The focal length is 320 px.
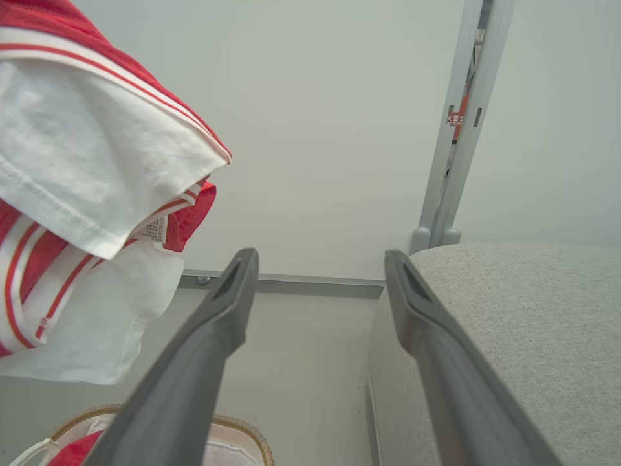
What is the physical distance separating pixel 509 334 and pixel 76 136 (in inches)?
15.09

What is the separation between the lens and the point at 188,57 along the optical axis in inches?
25.01

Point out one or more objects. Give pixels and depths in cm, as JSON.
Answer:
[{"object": "clothing", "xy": [57, 148], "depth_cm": 18.1}, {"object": "seat", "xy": [575, 336], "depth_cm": 28.3}]

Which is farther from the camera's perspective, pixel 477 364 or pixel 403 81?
pixel 403 81

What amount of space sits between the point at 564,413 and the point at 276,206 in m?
0.640

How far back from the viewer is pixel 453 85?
2.063 feet

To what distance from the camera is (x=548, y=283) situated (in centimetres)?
35.9

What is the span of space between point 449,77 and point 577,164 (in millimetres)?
345

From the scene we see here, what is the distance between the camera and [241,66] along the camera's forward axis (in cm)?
63.7

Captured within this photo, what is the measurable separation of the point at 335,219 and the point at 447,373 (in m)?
0.710

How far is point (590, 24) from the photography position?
55.8 cm

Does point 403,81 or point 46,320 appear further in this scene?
point 403,81

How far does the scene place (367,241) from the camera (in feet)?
2.591

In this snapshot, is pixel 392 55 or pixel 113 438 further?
pixel 392 55

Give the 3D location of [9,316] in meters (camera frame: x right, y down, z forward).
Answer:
(-0.182, 0.050, 0.180)

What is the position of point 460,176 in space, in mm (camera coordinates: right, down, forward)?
(332, -125, 705)

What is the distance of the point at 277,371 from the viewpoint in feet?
2.241

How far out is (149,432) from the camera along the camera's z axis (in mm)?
54
